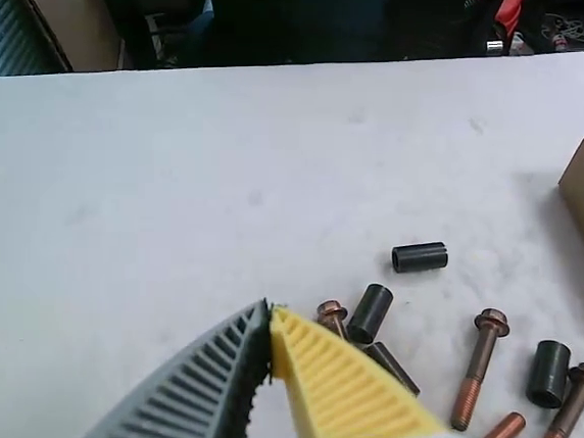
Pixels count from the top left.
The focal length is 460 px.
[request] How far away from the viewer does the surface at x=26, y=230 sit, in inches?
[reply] It's 14.2 inches away.
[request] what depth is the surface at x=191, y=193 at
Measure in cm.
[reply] Roughly 37.1 centimetres.
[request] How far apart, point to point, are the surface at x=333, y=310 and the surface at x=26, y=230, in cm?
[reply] Around 24.6 centimetres, point to point.
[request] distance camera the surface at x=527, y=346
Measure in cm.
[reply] 27.4 centimetres.
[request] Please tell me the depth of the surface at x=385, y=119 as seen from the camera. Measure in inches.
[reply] It's about 16.7 inches away.
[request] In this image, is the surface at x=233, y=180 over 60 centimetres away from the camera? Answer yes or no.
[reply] no
